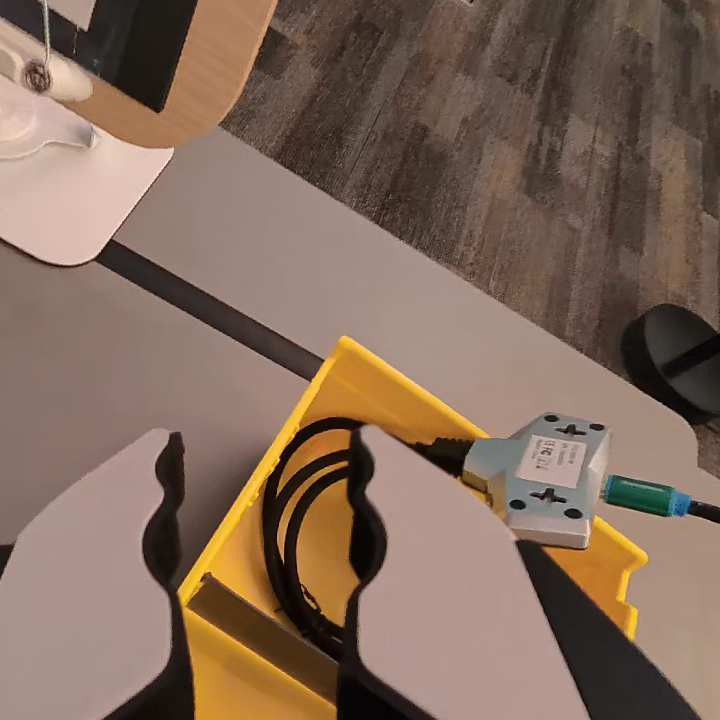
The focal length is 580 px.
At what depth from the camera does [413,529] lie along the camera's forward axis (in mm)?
95

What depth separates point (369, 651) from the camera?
70mm

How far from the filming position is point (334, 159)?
5.748 ft

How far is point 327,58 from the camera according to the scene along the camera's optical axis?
6.501ft

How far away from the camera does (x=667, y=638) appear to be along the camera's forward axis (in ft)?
1.51

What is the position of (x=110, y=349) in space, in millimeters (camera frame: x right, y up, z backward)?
(-161, 5, -360)

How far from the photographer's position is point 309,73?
189.9 centimetres

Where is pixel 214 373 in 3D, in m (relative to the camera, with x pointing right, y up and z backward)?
(-0.100, -0.012, -0.387)

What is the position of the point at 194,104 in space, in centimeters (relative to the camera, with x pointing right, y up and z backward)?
(-7.8, 11.2, -28.1)

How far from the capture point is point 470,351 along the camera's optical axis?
0.52 metres

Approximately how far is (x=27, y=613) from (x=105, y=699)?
0.065 ft

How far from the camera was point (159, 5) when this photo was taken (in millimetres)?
262

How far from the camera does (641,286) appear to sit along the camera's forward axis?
2114 mm
